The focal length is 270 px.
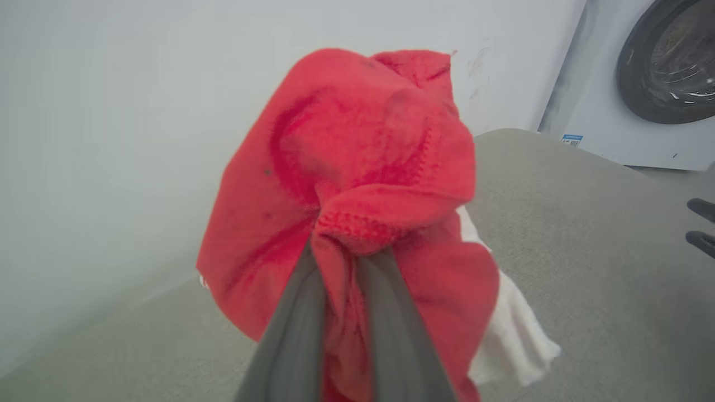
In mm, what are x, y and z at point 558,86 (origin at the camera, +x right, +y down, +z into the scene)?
(706, -371, 927)

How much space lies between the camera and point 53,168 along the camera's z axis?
1.164 feet

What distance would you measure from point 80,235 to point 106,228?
0.037 m

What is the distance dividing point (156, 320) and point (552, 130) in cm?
133.6

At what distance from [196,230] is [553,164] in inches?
28.18

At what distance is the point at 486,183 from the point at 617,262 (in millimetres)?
215

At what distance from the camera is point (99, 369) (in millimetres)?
276

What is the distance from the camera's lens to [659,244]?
14.71 inches

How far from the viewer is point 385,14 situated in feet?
1.597

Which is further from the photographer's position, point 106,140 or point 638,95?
point 638,95

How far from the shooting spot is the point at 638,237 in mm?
384

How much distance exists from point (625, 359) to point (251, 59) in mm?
594

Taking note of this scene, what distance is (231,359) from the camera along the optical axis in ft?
0.908

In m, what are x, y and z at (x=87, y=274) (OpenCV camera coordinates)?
(-0.460, 0.141, 0.450)

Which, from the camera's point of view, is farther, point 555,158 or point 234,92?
point 555,158

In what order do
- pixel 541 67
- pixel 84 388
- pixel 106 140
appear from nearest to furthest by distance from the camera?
pixel 84 388, pixel 106 140, pixel 541 67

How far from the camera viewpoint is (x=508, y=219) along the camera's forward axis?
1.368 ft

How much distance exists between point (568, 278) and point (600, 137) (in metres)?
1.041

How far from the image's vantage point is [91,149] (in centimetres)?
36.9

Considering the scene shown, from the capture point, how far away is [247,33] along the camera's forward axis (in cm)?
39.5

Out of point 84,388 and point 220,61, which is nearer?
point 84,388

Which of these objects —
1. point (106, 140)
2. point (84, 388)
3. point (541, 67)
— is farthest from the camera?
point (541, 67)

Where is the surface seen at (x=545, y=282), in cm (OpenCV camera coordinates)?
(23.3, 11.0, 32.9)
